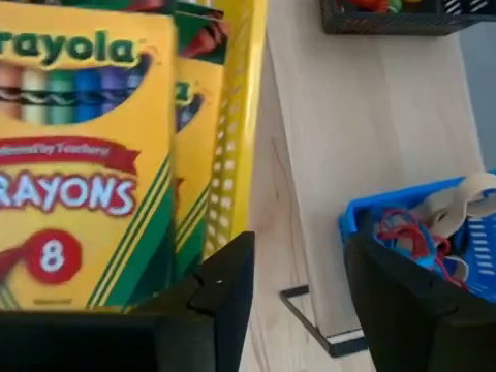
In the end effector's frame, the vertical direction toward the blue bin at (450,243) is down.
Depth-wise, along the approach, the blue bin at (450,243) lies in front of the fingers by 0.16 m.
